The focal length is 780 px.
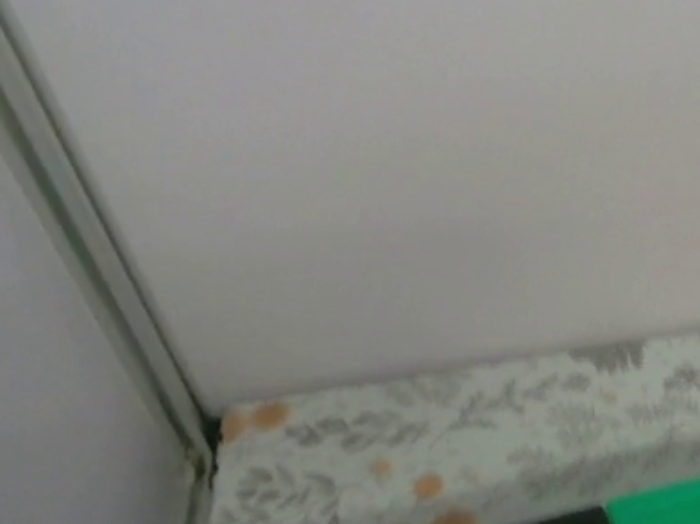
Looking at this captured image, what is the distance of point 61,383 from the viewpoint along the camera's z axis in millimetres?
456

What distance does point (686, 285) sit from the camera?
1.773 feet

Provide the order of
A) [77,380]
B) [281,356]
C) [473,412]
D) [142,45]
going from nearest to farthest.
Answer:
[142,45] < [77,380] < [473,412] < [281,356]

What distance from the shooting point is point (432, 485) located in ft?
1.66

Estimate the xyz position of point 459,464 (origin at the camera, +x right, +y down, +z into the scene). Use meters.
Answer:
(0.074, 0.137, 0.513)

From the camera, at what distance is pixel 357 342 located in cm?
57.5

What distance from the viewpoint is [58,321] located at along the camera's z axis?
466mm

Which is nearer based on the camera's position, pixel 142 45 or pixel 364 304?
pixel 142 45

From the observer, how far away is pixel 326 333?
22.43 inches

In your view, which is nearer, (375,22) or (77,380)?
(375,22)

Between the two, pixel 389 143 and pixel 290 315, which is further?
pixel 290 315

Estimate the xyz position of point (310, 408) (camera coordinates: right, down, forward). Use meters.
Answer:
(-0.028, 0.110, 0.584)

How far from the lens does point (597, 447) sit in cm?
49.8

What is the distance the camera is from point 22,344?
423mm

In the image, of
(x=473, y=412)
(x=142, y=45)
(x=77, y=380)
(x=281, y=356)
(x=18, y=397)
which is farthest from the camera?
(x=281, y=356)

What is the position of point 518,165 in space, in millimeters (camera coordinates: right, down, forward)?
(107, -61, 483)

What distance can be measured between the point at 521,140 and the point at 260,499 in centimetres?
29.3

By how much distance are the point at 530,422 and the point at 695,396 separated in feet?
0.38

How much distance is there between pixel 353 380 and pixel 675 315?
250 millimetres

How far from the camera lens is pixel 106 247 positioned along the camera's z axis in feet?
1.66

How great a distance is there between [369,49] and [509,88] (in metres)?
0.08

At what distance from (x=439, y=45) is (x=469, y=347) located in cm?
23.7

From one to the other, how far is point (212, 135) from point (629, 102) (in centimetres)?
24.9
